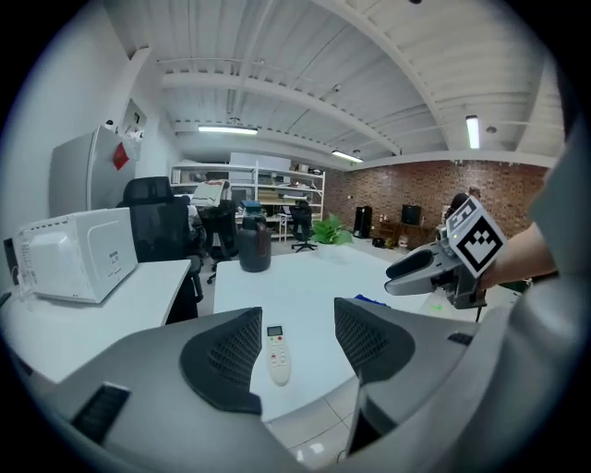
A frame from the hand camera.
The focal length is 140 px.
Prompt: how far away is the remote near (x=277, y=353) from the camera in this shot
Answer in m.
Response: 0.202 metres

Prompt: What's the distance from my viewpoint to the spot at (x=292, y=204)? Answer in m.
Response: 3.563 metres

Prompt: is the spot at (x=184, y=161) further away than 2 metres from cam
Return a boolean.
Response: true

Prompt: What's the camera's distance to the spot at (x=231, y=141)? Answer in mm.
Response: 3061 millimetres

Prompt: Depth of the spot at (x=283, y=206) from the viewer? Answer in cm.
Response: 351.0 centimetres

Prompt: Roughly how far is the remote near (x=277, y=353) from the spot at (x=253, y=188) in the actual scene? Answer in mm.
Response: 3535 millimetres

